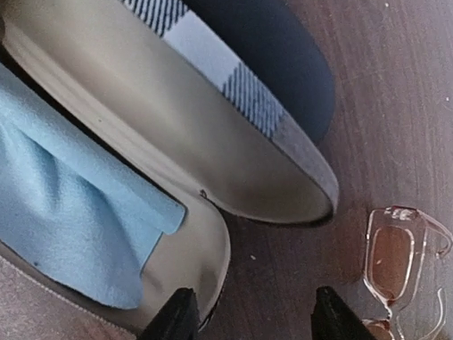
the blue cleaning cloth at <54, 195> horizontal side vs hand - Left.
